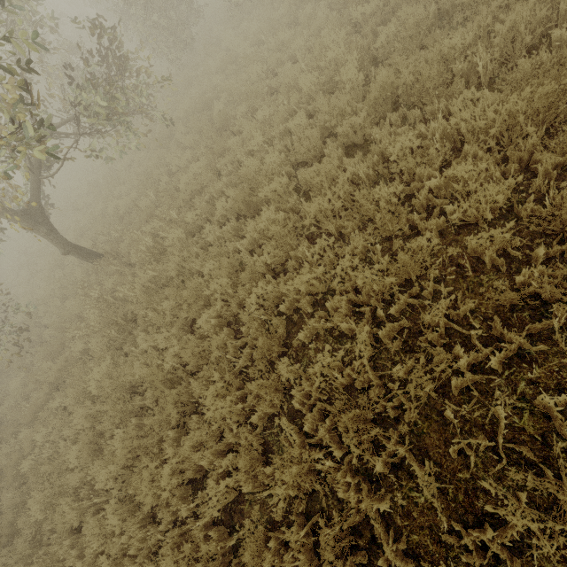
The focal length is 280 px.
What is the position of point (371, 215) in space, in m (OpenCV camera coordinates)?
(1.33, -1.02, 4.28)

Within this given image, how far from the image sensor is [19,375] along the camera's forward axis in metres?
9.11

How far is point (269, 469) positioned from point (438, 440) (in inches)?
80.6

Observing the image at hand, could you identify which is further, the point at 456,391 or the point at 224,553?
the point at 224,553

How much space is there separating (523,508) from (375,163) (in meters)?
4.69

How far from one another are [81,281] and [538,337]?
432 inches

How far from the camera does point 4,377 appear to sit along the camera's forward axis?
10.7 meters

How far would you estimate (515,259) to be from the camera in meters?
3.28

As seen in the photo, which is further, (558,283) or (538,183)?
(538,183)

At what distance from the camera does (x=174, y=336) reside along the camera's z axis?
19.1 feet

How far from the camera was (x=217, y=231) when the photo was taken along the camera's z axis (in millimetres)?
6422

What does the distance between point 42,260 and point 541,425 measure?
18017 millimetres

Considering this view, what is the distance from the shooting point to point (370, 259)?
14.2 feet

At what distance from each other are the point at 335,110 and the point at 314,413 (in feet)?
18.3

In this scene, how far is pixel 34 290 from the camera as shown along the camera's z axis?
42.0 ft

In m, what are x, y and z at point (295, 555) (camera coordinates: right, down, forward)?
(0.13, 2.91, 3.04)

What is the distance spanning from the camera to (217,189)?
7137mm

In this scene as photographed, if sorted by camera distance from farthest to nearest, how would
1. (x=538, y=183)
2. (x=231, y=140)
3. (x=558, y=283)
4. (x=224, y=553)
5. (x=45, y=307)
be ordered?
(x=45, y=307) > (x=231, y=140) > (x=224, y=553) > (x=538, y=183) > (x=558, y=283)

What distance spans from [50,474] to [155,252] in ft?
18.2

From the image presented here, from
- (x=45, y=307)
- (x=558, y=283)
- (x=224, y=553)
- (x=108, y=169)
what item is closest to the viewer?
(x=558, y=283)

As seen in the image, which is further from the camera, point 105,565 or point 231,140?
point 231,140

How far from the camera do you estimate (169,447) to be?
454 cm

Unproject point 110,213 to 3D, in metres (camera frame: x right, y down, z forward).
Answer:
(-6.40, -2.60, 10.48)
